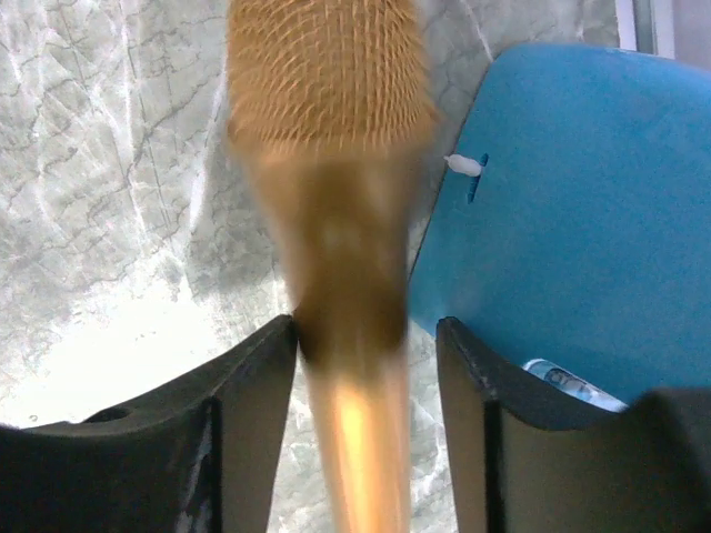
how far apart point x=340, y=36 and point x=192, y=80
I need it in centimeters.
about 5.0 centimetres
What is the distance between the camera and the blurred microphone at x=333, y=100? I need it in centimeters.
about 12.0 centimetres
